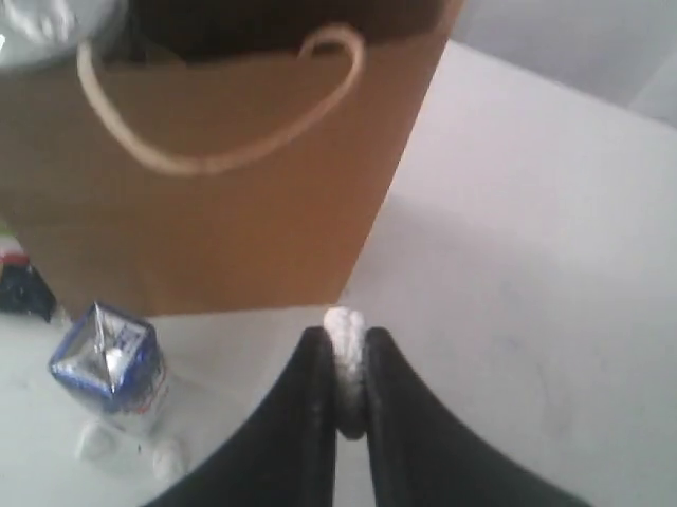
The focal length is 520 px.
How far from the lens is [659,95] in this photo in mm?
691

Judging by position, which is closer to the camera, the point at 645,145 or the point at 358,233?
the point at 358,233

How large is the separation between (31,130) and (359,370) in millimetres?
192

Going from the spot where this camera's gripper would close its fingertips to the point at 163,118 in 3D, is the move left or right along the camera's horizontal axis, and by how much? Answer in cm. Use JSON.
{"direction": "left", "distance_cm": 6.9}

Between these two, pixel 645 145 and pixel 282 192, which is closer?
pixel 282 192

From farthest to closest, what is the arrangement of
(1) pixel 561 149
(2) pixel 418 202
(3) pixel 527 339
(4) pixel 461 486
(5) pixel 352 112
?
(1) pixel 561 149 → (2) pixel 418 202 → (3) pixel 527 339 → (5) pixel 352 112 → (4) pixel 461 486

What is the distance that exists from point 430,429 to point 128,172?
219 mm

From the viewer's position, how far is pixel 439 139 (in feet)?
1.88

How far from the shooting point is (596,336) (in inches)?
19.10

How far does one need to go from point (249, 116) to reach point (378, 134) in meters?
0.07

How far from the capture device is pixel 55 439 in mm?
361

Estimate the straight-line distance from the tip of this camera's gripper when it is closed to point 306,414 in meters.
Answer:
0.04

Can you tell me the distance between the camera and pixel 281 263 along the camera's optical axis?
360 millimetres

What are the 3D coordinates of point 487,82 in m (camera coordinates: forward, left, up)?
(0.636, -0.181, 0.181)

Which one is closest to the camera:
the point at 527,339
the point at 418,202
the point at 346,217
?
the point at 346,217

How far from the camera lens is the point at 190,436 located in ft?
1.24

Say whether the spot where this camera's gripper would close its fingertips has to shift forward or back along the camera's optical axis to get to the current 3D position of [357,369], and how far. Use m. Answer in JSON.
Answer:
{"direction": "back", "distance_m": 0.018}

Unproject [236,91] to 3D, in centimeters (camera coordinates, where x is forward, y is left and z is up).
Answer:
(20.0, 3.9, 5.4)

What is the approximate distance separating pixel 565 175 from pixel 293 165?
16.61 inches

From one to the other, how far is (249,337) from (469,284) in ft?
0.68

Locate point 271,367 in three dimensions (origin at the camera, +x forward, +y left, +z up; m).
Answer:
(0.413, 0.052, -0.107)

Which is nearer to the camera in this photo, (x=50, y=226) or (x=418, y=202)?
(x=50, y=226)

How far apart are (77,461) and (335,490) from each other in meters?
0.36

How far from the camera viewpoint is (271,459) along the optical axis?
70 mm

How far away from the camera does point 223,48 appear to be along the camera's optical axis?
378 millimetres

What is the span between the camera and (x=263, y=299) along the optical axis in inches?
16.26

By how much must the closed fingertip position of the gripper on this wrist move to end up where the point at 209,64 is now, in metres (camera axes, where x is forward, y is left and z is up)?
(0.066, 0.047, 0.093)
